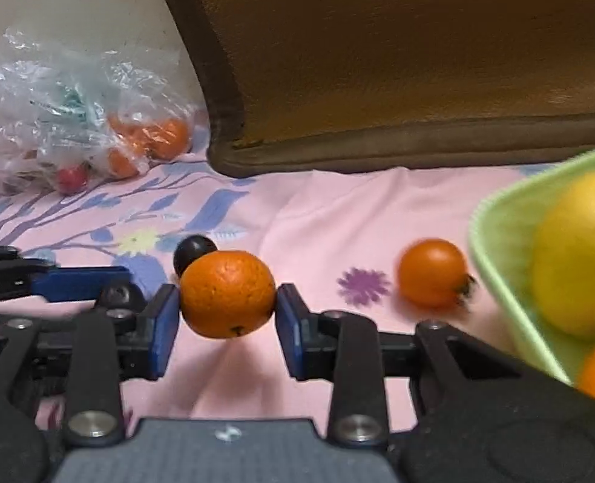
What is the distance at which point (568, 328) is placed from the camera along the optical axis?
0.431ft

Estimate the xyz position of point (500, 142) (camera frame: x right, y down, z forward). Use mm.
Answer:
(138, -61, 275)

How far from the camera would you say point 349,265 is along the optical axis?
224mm

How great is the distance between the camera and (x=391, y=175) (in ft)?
0.898

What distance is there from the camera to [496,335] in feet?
0.560

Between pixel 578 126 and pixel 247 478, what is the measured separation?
1.006 feet

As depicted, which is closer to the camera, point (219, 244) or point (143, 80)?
point (219, 244)

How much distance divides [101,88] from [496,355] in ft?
1.316

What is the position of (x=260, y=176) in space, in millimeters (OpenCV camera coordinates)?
(-26, -46, 315)

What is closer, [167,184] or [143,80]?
[167,184]

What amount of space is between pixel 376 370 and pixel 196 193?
26.3cm

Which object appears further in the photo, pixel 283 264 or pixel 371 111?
pixel 371 111

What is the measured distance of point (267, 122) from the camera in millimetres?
369

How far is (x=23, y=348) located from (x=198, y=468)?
46 mm

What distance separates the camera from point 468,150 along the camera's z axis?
282mm

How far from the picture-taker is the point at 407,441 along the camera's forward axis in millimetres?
58

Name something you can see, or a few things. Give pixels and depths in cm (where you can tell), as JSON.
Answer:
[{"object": "pale green plastic basket", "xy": [520, 290]}, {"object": "round orange mandarin", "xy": [228, 293], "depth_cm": 13.1}]

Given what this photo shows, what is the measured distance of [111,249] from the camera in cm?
28.3
